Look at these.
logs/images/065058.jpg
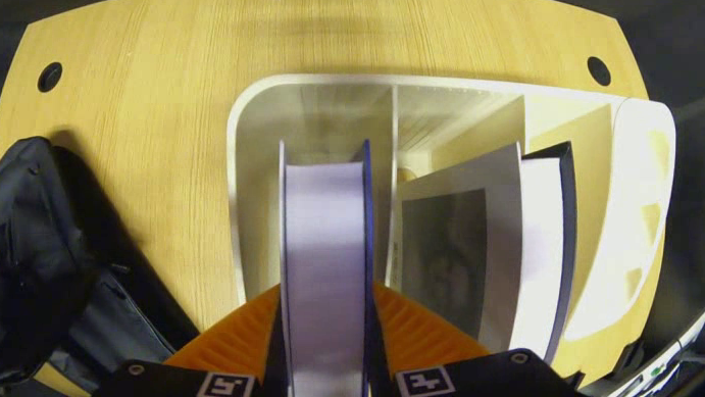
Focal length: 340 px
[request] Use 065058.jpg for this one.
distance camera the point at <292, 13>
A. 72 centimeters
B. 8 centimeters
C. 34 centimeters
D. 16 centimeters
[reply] C
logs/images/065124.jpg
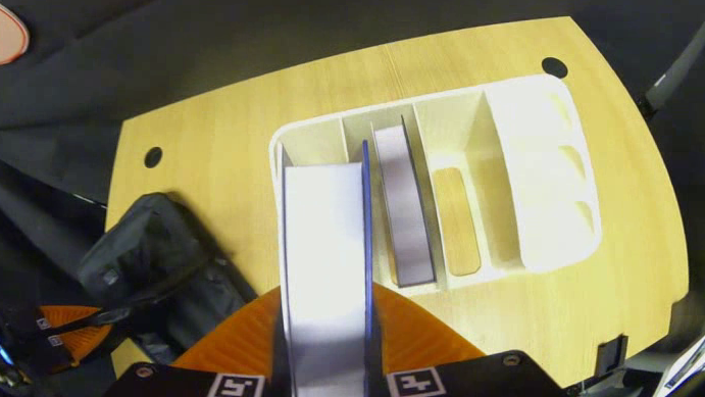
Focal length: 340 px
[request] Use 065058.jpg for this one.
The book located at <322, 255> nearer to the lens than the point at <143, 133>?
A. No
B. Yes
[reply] B
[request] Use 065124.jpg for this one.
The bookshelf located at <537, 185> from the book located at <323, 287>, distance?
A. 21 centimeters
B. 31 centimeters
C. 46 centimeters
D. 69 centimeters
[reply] B
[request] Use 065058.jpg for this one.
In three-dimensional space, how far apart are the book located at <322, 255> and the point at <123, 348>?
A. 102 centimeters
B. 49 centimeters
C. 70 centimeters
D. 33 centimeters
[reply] D
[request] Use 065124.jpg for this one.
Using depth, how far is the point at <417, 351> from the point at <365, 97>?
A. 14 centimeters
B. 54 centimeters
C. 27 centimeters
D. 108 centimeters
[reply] B
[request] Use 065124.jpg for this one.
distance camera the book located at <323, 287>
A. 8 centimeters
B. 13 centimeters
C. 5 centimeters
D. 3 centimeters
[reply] B
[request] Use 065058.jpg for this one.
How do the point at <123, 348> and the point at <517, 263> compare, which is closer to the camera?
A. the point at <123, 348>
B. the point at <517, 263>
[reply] B
